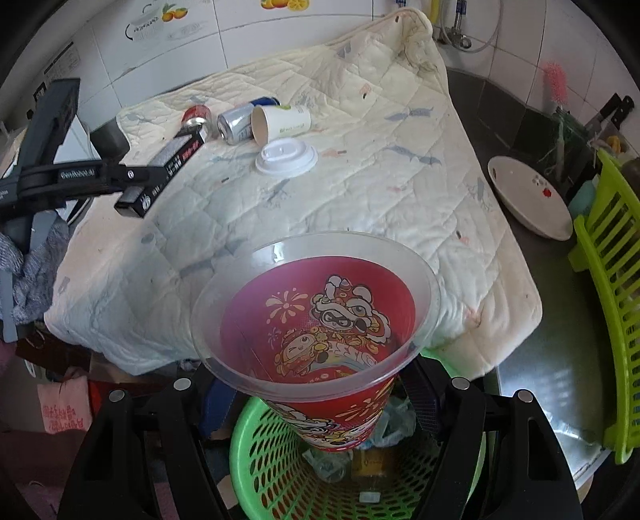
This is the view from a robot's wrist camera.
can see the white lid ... Yes.
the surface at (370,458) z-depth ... 27.1 cm.
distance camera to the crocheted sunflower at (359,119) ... Not found.
